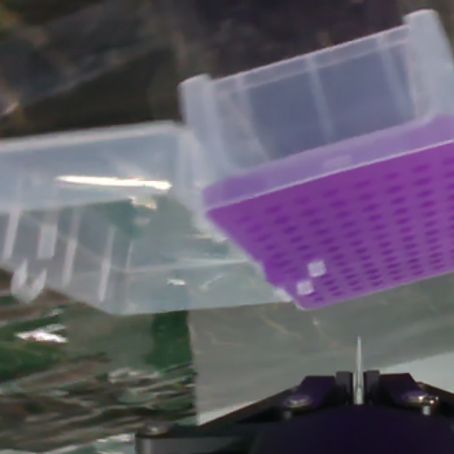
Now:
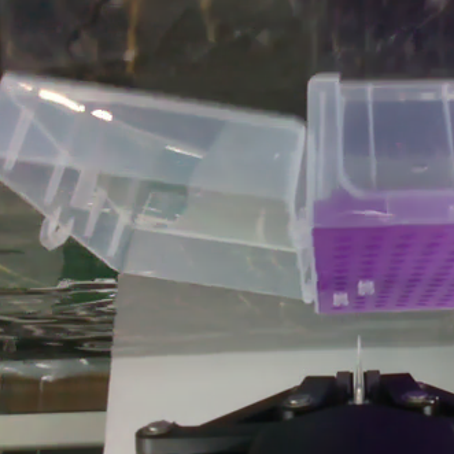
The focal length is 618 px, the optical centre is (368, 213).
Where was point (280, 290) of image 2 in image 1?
[262, 297]
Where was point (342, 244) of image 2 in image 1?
[250, 224]
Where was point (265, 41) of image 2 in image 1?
[115, 61]
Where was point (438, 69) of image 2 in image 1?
[295, 41]
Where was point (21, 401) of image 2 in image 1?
out of view
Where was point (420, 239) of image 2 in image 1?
[319, 202]
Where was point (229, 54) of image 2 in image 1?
[99, 79]
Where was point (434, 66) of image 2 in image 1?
[289, 39]
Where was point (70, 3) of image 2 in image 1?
out of view
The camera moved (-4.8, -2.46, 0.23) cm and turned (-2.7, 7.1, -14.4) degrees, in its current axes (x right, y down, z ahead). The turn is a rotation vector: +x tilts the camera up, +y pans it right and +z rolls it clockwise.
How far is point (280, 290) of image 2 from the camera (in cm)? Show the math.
In image 1: (262, 297)
Lens distortion: small
Corrected for the turn = (262, 297) rotated by (2.7, -7.1, 14.4) degrees = (168, 230)
Shift in x = 168 - 280 = -112 px
Pixels from centre = 168 - 368 = -200 px
Depth = (focal length · move right - pixels from centre · move ahead) / shift = (618 · (-4.8) - (-200) · 0.23) / (-112) = (-2966.4 - (-46)) / (-112) = -2920.4 / (-112) = 26.1 cm
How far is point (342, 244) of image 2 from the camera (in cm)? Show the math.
In image 1: (250, 224)
Lens distortion: small
Corrected for the turn = (250, 224) rotated by (2.7, -7.1, 14.4) degrees = (174, 155)
Shift in x = 174 - 342 = -168 px
Pixels from centre = 174 - 368 = -194 px
Depth = (focal length · move right - pixels from centre · move ahead) / shift = (618 · (-4.8) - (-194) · 0.23) / (-168) = (-2966.4 - (-44.62)) / (-168) = -2921.78 / (-168) = 17.4 cm
